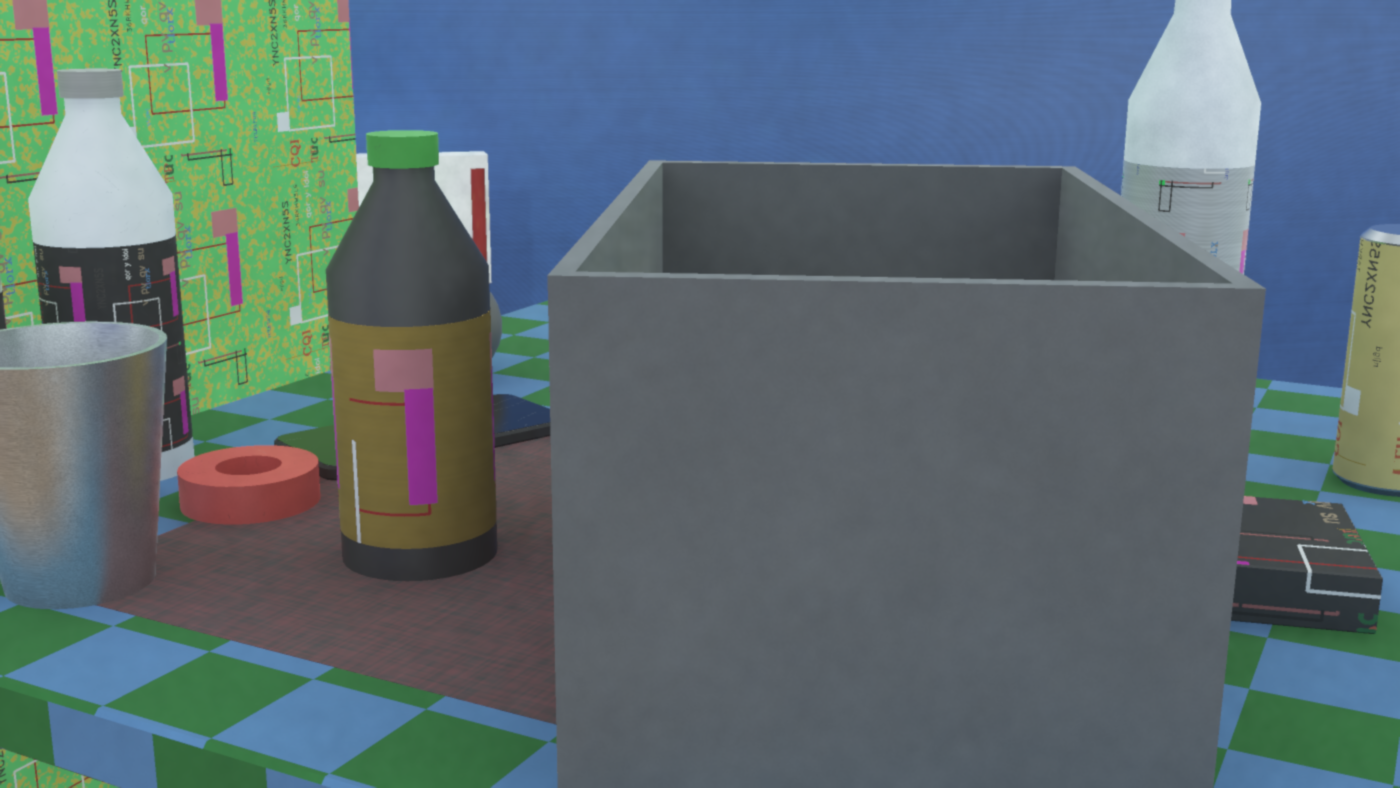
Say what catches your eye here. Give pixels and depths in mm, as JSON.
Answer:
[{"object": "bottle", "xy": [411, 375], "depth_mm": 630}]

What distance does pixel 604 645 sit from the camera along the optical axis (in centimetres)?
45.7

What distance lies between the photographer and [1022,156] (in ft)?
11.682

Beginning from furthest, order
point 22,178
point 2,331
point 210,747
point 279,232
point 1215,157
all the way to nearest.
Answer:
point 279,232 → point 22,178 → point 1215,157 → point 2,331 → point 210,747

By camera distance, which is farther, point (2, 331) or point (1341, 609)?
point (2, 331)

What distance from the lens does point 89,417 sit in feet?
1.963

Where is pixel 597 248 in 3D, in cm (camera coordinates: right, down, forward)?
(-3.3, -4.7, 48.2)

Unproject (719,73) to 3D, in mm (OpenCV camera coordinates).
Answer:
(43, -710, 3338)

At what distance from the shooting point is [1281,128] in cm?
370.6

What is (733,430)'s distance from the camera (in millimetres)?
437

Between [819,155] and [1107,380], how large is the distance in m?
3.067

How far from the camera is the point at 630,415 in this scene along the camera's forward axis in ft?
1.435

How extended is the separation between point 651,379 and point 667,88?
2.961m

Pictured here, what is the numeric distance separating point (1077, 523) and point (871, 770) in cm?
9.9

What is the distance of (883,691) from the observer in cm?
45.5

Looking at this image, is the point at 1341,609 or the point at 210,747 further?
the point at 1341,609

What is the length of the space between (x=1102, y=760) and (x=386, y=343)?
0.332 m

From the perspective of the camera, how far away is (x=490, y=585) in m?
0.650
